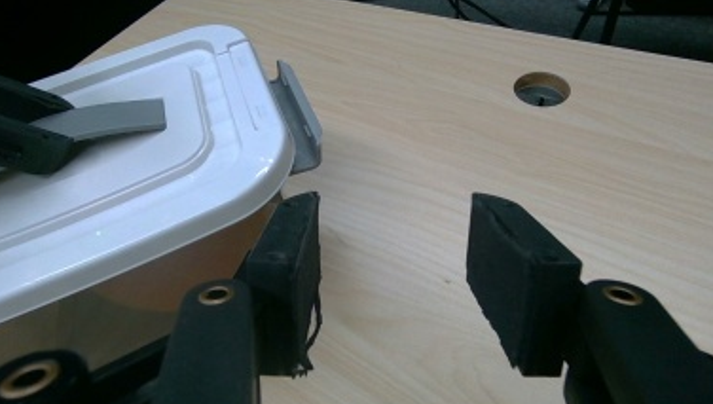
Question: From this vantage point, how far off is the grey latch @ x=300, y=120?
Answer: The grey latch @ x=300, y=120 sits about 0.247 metres away.

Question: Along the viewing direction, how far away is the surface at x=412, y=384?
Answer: Looks like 0.254 metres.

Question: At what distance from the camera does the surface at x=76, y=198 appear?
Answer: Approximately 0.198 metres.

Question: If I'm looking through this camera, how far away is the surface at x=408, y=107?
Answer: It's about 0.395 metres away.

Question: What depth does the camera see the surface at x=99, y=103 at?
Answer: Maybe 0.244 metres.

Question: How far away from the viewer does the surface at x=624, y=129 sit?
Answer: Roughly 0.342 metres.

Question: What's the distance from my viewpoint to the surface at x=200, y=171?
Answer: Maybe 0.201 metres.

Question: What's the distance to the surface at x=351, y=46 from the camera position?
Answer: The depth is 0.465 metres.

